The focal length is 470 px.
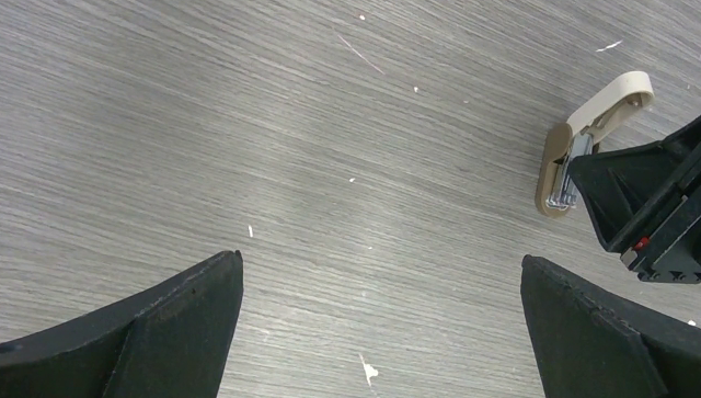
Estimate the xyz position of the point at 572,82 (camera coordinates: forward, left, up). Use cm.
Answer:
(33.3, -16.2, 8.5)

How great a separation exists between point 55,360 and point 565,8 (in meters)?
0.362

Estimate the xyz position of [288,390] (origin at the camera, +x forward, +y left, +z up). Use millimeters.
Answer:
(302, 39, -122)

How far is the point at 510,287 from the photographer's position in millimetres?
332

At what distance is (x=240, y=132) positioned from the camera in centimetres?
28.6

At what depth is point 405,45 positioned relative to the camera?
0.305 m

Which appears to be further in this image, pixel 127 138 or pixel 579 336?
pixel 127 138

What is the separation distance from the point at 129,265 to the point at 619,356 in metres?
0.262

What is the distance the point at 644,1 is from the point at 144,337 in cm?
40.4

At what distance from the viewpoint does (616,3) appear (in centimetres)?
33.7

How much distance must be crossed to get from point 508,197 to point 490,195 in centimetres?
1.5

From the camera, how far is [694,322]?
1.220ft

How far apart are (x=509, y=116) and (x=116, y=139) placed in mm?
247

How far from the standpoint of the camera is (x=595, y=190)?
27.6 cm

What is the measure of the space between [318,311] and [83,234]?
14.0 cm

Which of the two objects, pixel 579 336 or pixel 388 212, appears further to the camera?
pixel 388 212

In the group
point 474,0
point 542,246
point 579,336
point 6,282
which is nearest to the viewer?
point 579,336

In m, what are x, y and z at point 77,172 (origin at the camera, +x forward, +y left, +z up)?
(0.269, 0.148, 0.014)

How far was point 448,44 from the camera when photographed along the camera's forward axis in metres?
0.311

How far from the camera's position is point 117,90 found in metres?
0.271

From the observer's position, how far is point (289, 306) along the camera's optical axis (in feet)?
0.980

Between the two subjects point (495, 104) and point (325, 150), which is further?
point (495, 104)

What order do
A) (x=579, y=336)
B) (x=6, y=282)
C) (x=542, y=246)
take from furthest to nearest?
(x=542, y=246)
(x=6, y=282)
(x=579, y=336)
